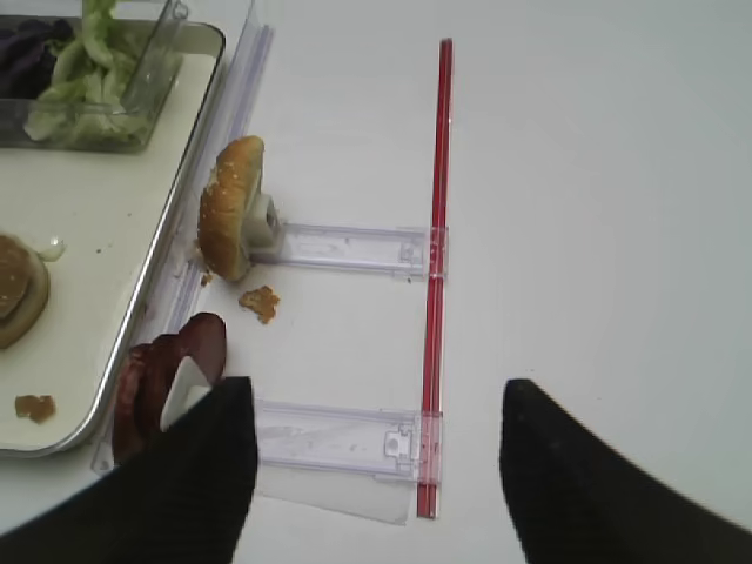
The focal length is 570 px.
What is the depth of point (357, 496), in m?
0.31
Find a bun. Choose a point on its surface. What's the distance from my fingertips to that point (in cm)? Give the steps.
Where the fingertips would meet: at (378, 423), depth ≈ 11.9 cm
Bun: at (230, 190), depth ≈ 32.7 cm
Ahead = object depth − fingertip depth = 32.7 − 11.9 = 20.8 cm
Right of the fingertips ≈ -8.4 cm
Down from the fingertips ≈ -7.5 cm
Distance = √(ahead² + right² + down²) = √(20.8² + (-8.4)² + (-7.5)²) = 23.7 cm
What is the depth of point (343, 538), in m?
0.30
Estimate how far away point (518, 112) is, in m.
0.47
